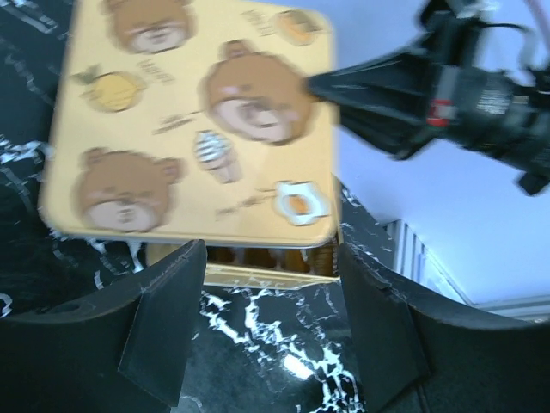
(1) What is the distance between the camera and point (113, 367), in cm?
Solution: 6.8 cm
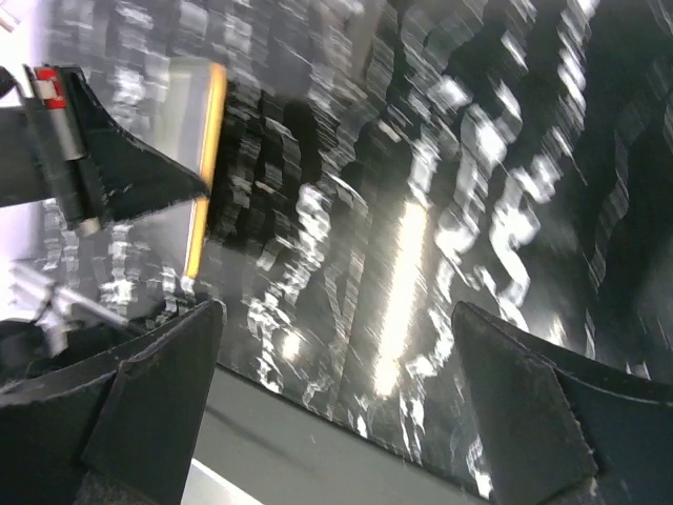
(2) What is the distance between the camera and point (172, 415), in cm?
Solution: 10.7 cm
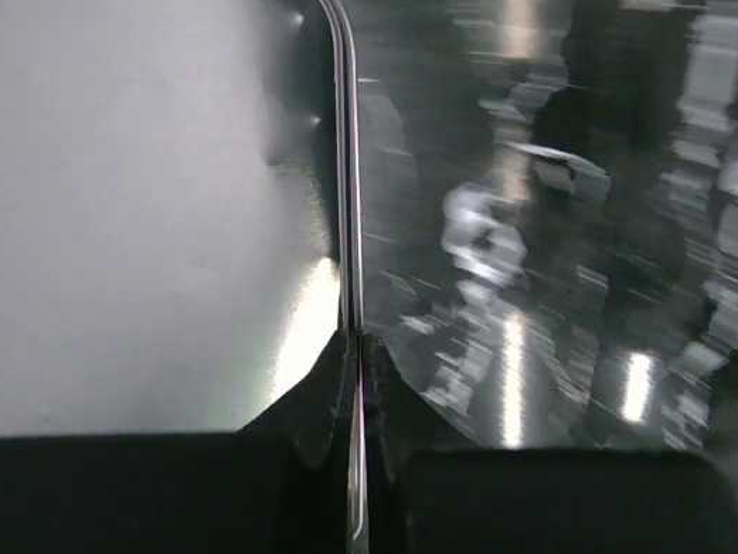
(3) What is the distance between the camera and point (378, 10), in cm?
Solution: 16.4 cm
